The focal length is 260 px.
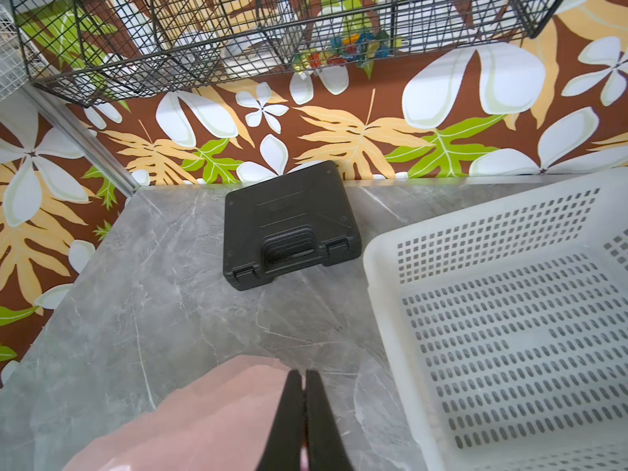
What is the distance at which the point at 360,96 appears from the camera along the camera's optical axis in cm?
44.6

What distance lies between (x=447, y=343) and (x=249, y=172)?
514 millimetres

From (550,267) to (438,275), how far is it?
5.82 inches

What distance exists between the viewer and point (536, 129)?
43.8 cm

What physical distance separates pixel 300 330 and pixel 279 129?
0.357 metres

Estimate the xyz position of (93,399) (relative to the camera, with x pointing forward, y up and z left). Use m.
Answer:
(0.417, -0.252, 0.365)

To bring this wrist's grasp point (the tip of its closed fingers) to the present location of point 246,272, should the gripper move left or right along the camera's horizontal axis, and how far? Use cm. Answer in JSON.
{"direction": "left", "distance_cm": 10.6}

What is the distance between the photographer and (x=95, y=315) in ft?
1.668

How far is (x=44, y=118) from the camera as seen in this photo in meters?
0.557

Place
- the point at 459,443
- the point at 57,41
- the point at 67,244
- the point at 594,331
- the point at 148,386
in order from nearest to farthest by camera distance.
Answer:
the point at 459,443 → the point at 594,331 → the point at 148,386 → the point at 57,41 → the point at 67,244

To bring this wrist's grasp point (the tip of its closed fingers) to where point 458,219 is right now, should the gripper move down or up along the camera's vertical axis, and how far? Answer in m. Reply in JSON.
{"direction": "up", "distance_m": 0.069}

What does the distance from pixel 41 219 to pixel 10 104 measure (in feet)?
0.731

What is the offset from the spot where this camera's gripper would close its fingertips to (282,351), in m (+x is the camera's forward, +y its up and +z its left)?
(0.305, -0.113, 0.044)

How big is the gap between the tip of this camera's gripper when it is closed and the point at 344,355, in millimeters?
308

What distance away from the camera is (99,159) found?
655 mm

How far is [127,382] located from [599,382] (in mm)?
637

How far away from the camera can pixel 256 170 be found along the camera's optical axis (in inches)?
24.57

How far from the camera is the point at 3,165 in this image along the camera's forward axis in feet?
1.623

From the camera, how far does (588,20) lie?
0.329 meters

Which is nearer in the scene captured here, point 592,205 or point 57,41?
point 592,205

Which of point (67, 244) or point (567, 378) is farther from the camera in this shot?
point (67, 244)

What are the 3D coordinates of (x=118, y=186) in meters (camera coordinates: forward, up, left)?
(0.716, 0.129, 0.553)

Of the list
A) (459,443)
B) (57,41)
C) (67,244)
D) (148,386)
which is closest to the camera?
(459,443)

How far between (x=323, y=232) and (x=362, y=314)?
13.1cm

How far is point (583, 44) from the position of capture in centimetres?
34.7

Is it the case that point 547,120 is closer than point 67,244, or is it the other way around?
point 547,120

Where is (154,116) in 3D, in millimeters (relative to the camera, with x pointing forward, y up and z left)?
(551, 240, 345)
